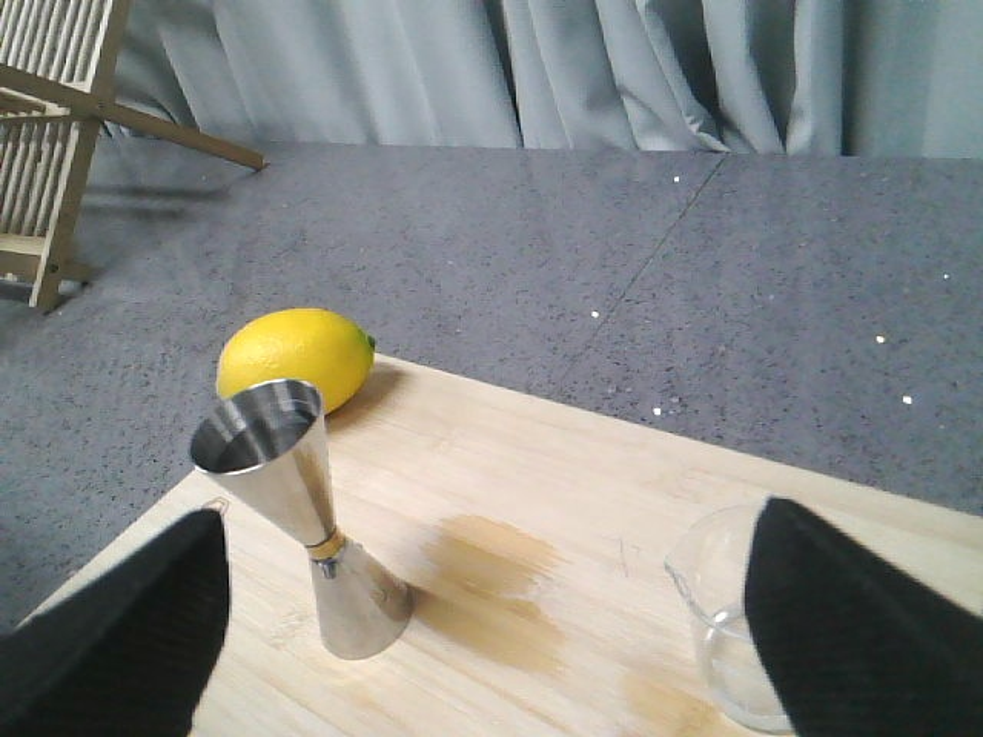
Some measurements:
Work out how much the end effector should move sideways and vertically to point at the brownish wet stain at (489, 567).
A. 0.2 centimetres to the left, then 13.4 centimetres up
B. 0.2 centimetres to the left, then 13.4 centimetres down
Answer:
B. 0.2 centimetres to the left, then 13.4 centimetres down
How far ahead along the tool axis is the steel jigger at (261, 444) from the TCP?
A. 4.8 centimetres
B. 15.3 centimetres
C. 2.7 centimetres
D. 8.6 centimetres
Answer:
B. 15.3 centimetres
How far away along the pointing direction is the brownish wet stain at (489, 567) from the gripper fingertips?
A. 17.9 centimetres
B. 8.7 centimetres
C. 4.2 centimetres
Answer:
A. 17.9 centimetres
How far ahead along the tool axis is the wooden cutting board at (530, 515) from the TCP?
A. 33.1 centimetres
B. 89.4 centimetres
C. 54.4 centimetres
D. 20.2 centimetres
Answer:
D. 20.2 centimetres
how far left-right is the steel jigger relative to the hand
A. 8.6 centimetres to the left
B. 8.6 centimetres to the right
Answer:
A. 8.6 centimetres to the left
how far left or right do the fingers have to go to be in line with the wooden cutting board
Answer:
1.8 centimetres to the right
